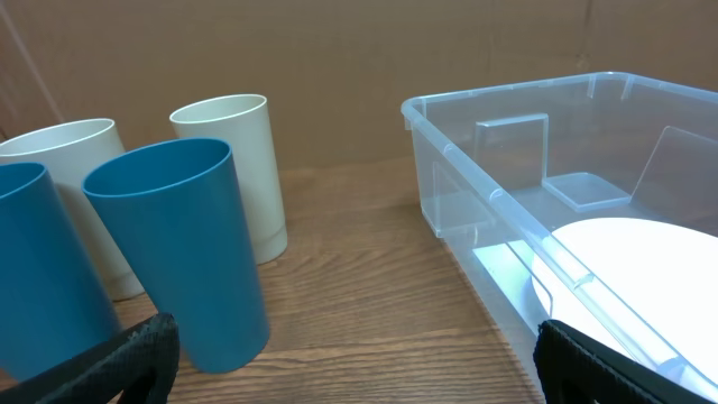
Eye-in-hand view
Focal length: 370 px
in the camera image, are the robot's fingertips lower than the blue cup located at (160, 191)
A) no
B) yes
B
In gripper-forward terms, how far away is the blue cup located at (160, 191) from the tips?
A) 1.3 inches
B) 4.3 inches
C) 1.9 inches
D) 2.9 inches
B
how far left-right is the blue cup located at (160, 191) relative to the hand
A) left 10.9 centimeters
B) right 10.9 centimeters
A
